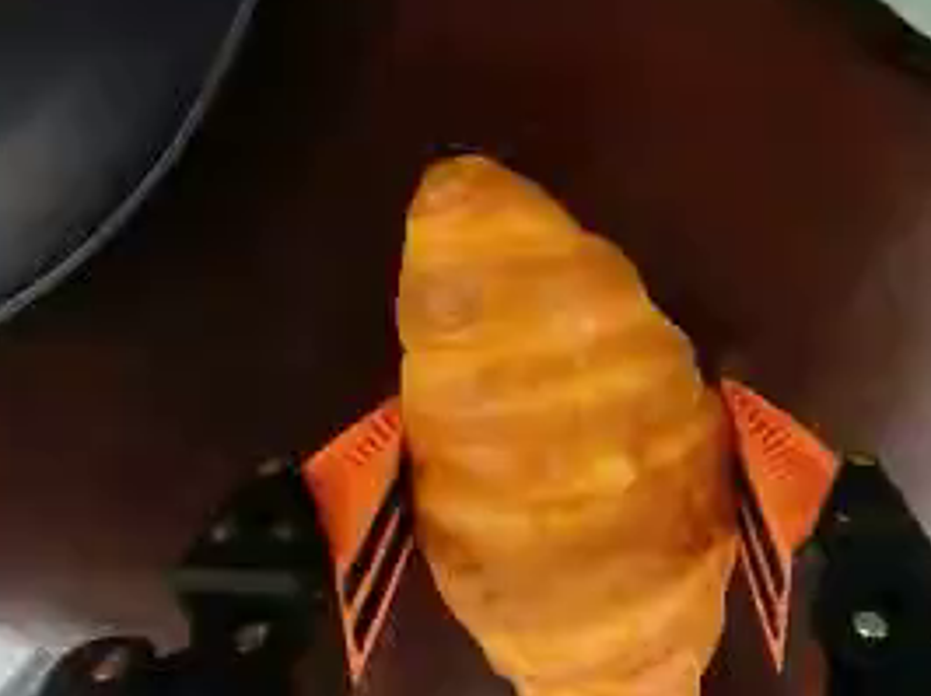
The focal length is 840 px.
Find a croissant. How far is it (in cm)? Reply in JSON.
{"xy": [565, 428], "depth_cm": 14.7}
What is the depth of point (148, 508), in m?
0.199
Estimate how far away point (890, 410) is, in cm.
20.0
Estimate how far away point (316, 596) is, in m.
0.125
